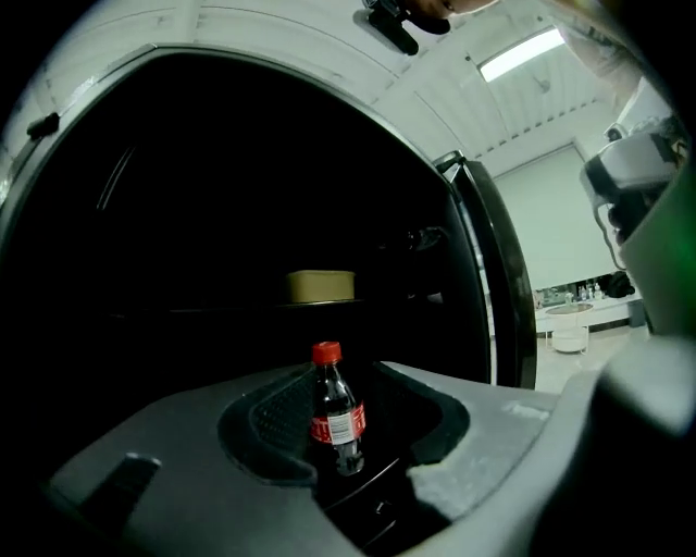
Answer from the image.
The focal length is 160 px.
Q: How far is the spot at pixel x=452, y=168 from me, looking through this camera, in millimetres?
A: 224 millimetres
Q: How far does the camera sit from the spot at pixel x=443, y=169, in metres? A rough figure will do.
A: 0.22 metres
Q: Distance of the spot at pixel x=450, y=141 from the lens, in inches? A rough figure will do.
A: 68 inches
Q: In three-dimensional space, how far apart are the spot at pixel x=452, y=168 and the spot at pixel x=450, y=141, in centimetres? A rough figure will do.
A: 271 centimetres
